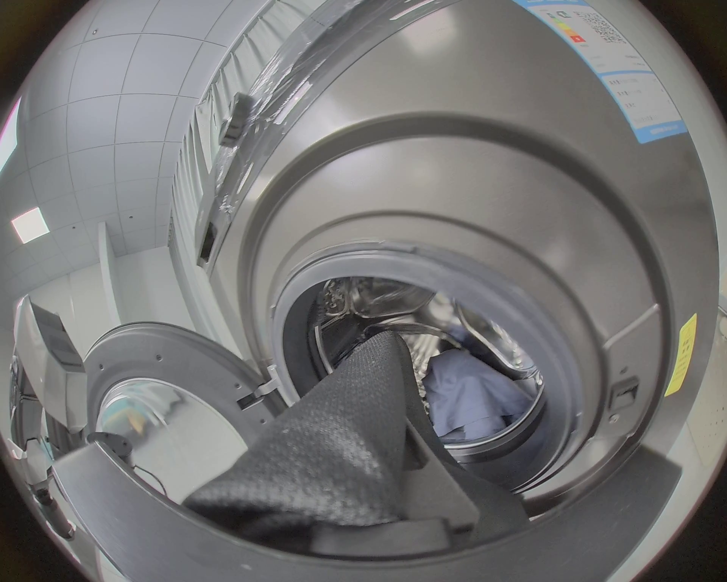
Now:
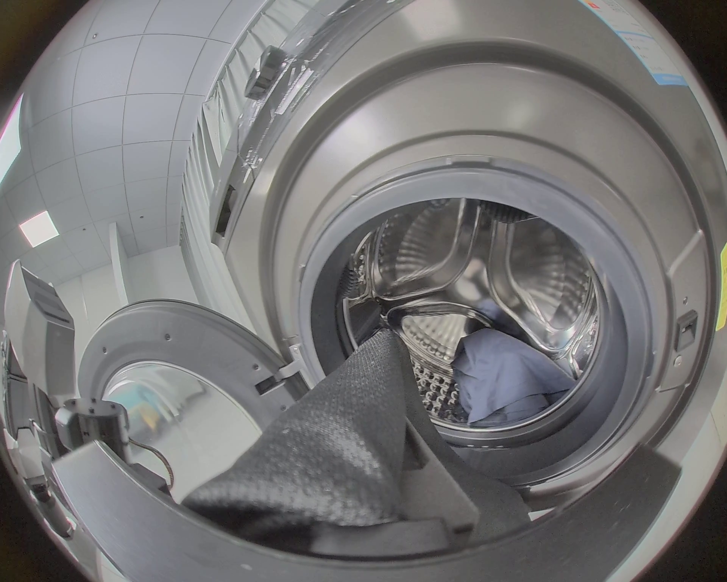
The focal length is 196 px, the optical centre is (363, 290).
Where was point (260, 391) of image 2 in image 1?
[242, 406]
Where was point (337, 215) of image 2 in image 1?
[299, 269]
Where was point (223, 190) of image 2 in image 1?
[205, 224]
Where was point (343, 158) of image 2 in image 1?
[307, 215]
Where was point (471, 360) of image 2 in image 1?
[437, 379]
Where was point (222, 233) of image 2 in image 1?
[205, 258]
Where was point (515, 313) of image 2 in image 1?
[483, 335]
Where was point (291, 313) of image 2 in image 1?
[268, 339]
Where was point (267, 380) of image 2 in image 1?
[248, 396]
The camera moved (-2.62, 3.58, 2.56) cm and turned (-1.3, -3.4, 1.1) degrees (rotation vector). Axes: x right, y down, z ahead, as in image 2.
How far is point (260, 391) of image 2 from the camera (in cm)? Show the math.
In image 1: (242, 406)
Lens distortion: too large to triangulate
Depth ~ 22.1 cm
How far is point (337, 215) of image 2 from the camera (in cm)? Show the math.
In image 1: (299, 269)
Lens distortion: small
Without the rotation = (299, 269) rotated by (1.3, 3.4, -1.1) degrees = (311, 266)
Shift in y = 266 - 215 = 51 px
Pixels from centre = 266 - 290 = -24 px
Depth = (focal length * move down - pixels from centre * move ahead) / shift = (196 * 3.58 - (-24) * 2.56) / 51 = (701.68 - (-61.44)) / 51 = 763.12 / 51 = 15.0 cm
